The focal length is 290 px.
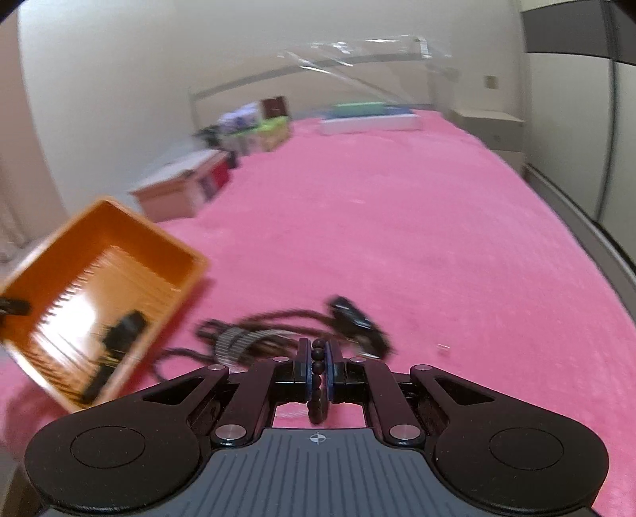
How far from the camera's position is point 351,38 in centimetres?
142.7

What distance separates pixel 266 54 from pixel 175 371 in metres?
2.018

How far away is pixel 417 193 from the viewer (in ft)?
1.655

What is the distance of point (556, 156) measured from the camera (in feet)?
4.013

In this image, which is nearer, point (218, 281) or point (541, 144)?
point (218, 281)

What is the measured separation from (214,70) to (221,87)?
6.06 inches

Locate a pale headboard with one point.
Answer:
(309, 76)

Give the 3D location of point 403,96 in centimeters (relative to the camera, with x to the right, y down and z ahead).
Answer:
(53.6, -110.3, 155.0)

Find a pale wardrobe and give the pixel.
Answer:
[572, 131]

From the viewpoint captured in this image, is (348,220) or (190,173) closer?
(348,220)

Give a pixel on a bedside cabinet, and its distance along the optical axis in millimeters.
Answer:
[493, 127], 1364 millimeters

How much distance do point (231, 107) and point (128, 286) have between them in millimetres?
1859

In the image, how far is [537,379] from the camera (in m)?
0.193

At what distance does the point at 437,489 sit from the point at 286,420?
0.202 metres

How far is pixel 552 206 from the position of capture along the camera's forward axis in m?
1.318

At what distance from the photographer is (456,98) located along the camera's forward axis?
5.060 ft

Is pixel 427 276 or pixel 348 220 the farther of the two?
pixel 348 220

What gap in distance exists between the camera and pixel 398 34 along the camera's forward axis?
1356 mm

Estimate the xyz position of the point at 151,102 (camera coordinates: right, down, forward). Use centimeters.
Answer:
(-99.5, -102.5, 135.9)

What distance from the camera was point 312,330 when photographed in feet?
0.961
